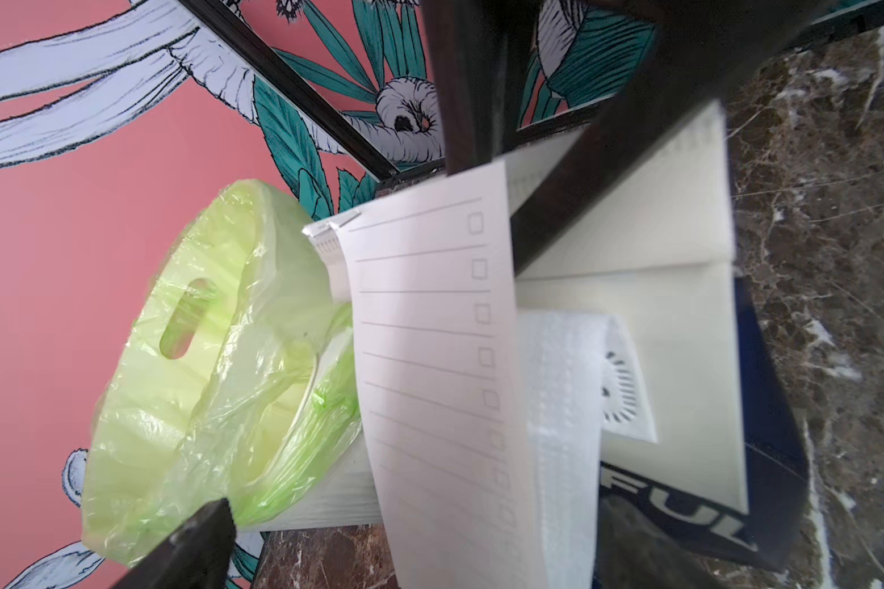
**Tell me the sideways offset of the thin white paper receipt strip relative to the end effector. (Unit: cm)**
right by 0.5 centimeters

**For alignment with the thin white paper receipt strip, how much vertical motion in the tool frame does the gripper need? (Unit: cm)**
up by 5.5 centimeters

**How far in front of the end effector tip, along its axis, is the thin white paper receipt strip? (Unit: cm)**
~2.8 centimeters

